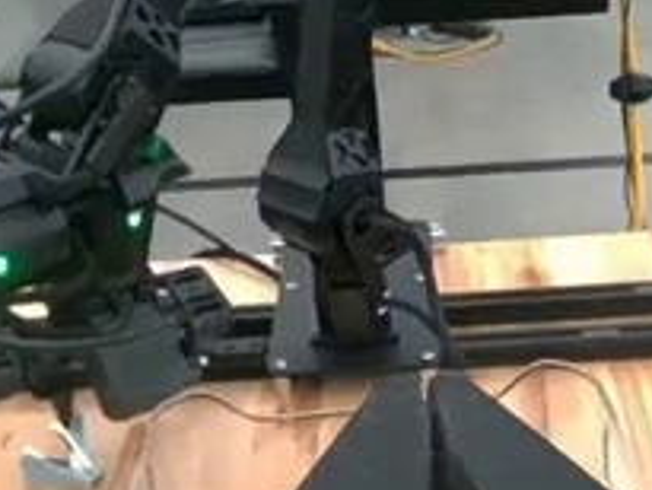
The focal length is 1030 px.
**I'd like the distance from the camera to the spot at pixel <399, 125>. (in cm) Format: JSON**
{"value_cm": 341.2}

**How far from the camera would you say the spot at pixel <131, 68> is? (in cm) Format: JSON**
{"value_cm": 55.6}

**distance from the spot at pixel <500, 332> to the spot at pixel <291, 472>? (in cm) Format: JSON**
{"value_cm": 20.5}

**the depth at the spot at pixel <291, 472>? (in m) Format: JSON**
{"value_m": 0.686}

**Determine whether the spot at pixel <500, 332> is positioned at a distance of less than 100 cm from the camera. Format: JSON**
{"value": true}

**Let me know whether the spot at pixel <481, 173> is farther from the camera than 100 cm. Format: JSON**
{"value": true}

